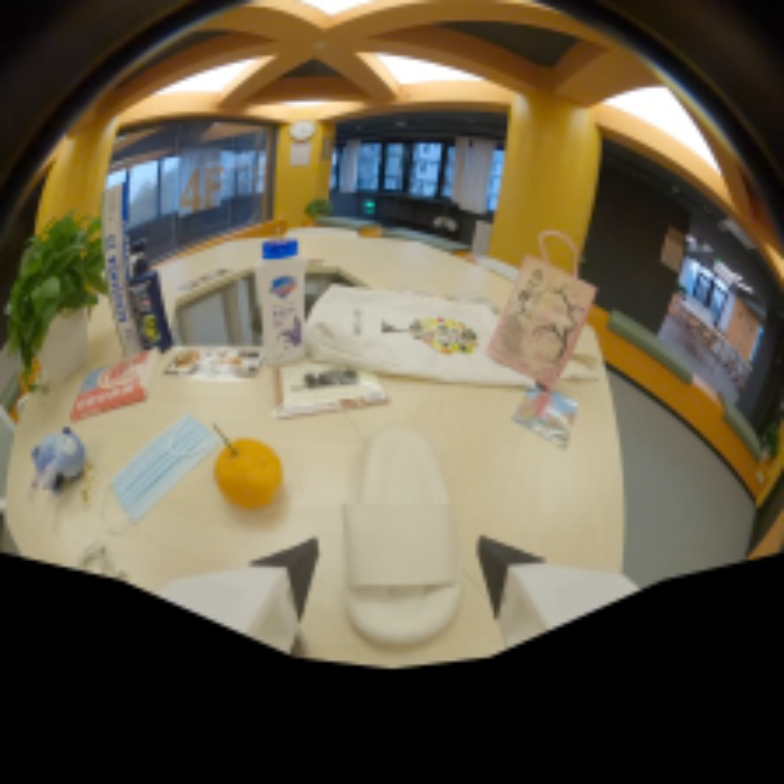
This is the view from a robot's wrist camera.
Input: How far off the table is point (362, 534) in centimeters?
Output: 4.6 cm
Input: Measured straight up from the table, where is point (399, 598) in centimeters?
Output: 2.3 cm
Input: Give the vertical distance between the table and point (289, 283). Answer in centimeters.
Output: 14.0 cm
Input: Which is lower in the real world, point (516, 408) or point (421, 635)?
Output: Point (516, 408)
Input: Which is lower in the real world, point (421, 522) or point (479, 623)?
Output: Point (479, 623)
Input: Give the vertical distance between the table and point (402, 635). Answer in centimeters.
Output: 2.3 cm
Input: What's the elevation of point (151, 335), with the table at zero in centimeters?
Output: 4.5 cm
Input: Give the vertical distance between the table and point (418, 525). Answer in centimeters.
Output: 4.4 cm
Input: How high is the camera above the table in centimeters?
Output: 28.8 cm
